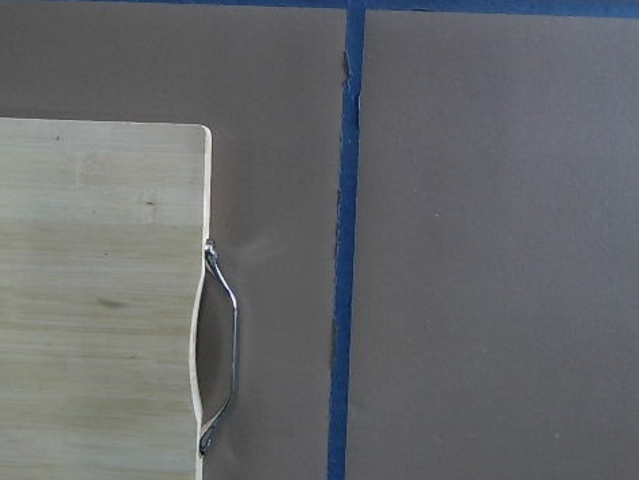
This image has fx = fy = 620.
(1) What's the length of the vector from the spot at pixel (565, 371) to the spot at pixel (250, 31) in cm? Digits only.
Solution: 26.1
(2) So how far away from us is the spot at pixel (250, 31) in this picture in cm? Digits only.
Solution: 34.7
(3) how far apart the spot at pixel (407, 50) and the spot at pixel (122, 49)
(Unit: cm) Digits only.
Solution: 16.2
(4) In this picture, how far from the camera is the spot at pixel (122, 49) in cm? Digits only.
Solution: 34.8
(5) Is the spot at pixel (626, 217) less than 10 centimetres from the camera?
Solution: No
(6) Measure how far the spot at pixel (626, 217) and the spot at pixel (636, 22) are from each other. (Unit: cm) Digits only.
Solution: 11.0
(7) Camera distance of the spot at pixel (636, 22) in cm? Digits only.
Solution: 34.7
